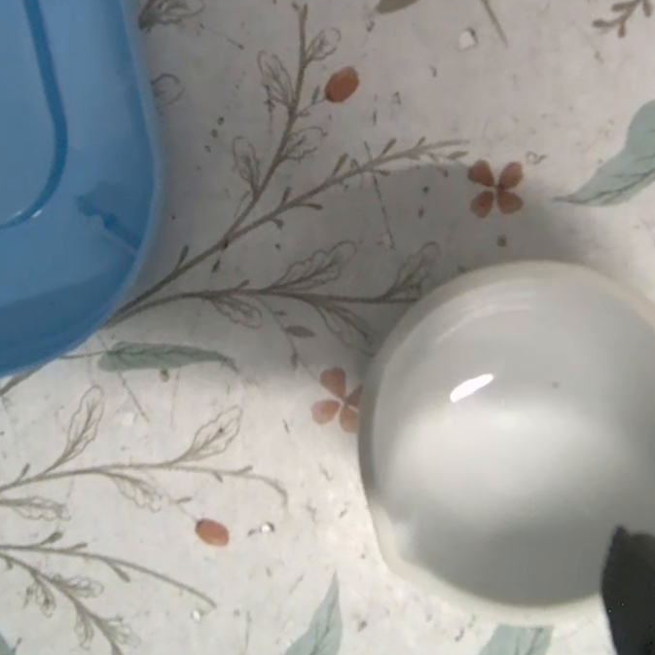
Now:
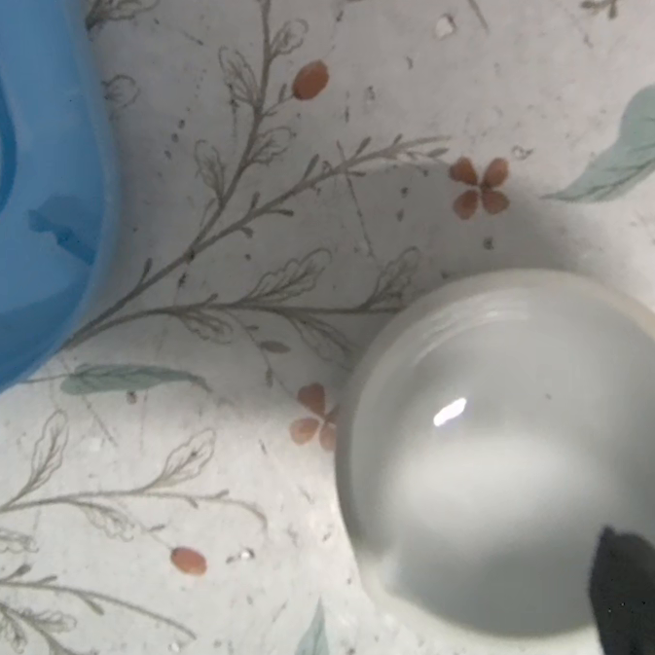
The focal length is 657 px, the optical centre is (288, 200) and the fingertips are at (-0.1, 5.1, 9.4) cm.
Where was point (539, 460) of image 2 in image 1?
[546, 444]
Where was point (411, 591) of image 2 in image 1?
[424, 559]
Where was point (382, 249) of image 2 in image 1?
[403, 243]
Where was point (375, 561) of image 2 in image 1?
[392, 528]
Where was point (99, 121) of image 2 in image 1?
[149, 114]
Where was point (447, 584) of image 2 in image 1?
[458, 555]
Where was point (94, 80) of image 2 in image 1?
[145, 77]
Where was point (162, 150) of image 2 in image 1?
[202, 144]
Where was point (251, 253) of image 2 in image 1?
[281, 243]
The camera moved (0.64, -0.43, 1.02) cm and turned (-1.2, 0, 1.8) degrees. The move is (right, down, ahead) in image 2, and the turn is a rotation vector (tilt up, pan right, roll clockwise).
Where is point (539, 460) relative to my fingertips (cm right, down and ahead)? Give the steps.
Match in image 1: (546, 444)
Lens distortion: small
Corrected for the turn = (546, 444) rotated by (1.2, 0, -1.8) degrees = (551, 420)
Disparity in y = 420 - 460 = -40 px
Pixels from centre = 420 - 200 = 220 px
Depth = (focal length * move down - pixels from centre * move ahead) / disparity = (657 * (-0.43) - 220 * 1.02) / (-40) = (-282.51 - 224.4) / (-40) = -506.91 / (-40) = 12.7 cm
Right of the camera ~ 4.8 cm
Down from the camera ~ 4.7 cm
From the fingertips = (right, down, depth) - fingertips = (4.8, 4.7, 12.7) - (-0.1, 5.1, 9.4) = (4.9, -0.4, 3.3) cm
Between the fingers? no
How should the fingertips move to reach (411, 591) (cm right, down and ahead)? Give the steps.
Match in image 1: (424, 559)
Lens distortion: small
Corrected for the turn = (424, 559) rotated by (1.2, 0, -1.8) degrees = (433, 537)
Disparity in y = 537 - 591 = -54 px
Pixels from centre = 537 - 200 = 337 px
Depth = (focal length * move down - pixels from centre * move ahead) / disparity = (657 * (-0.43) - 337 * 1.02) / (-54) = (-282.51 - 343.74) / (-54) = -626.25 / (-54) = 11.6 cm
Right of the camera ~ 2.2 cm
Down from the camera ~ 6.5 cm
From the fingertips = (right, down, depth) - fingertips = (2.2, 6.5, 11.6) - (-0.1, 5.1, 9.4) = (2.3, 1.4, 2.2) cm
Between the fingers? no
